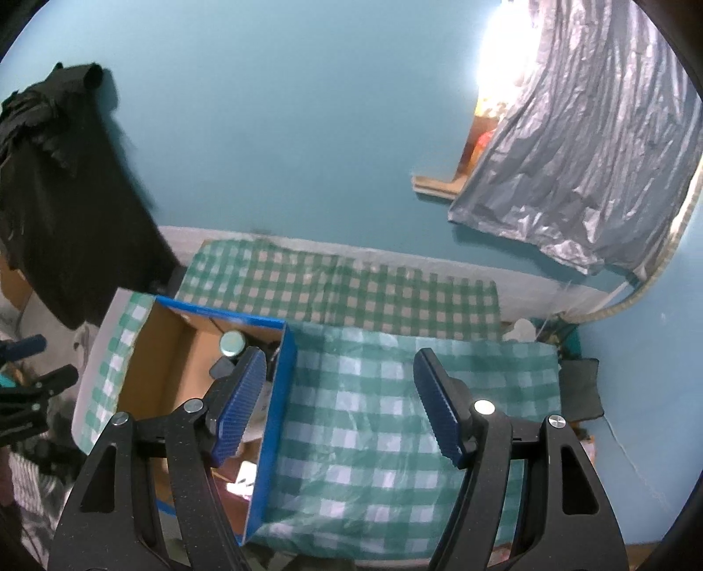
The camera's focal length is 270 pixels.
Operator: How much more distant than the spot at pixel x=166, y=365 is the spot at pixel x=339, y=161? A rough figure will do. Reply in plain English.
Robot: The spot at pixel x=339, y=161 is more remote from the camera than the spot at pixel x=166, y=365 by 10 in.
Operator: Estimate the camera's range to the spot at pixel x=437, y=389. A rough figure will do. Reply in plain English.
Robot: Seen from the camera, the spot at pixel x=437, y=389 lies at a depth of 3 in.
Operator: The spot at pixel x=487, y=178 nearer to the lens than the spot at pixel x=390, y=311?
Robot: Yes.
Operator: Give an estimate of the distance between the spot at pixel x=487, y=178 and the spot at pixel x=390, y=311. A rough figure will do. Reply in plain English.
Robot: distance from the spot at pixel x=487, y=178 to the spot at pixel x=390, y=311 is roughly 20 in
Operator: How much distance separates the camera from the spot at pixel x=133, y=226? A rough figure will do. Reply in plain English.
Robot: The image puts the spot at pixel x=133, y=226 at a depth of 33 in.
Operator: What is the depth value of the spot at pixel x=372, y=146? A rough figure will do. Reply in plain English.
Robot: From the viewpoint of this photo, the spot at pixel x=372, y=146 is 23 in away.
